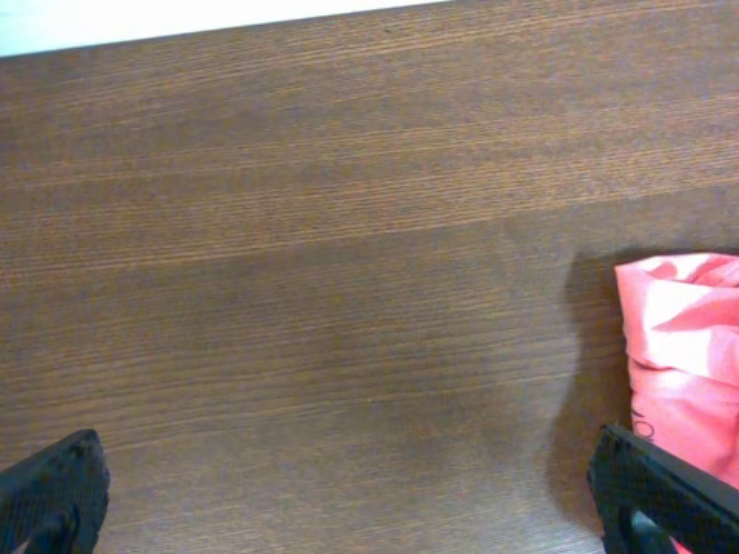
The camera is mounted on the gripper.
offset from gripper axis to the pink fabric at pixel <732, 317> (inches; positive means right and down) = (+8.8, +3.1)
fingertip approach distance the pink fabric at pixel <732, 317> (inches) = 7.2
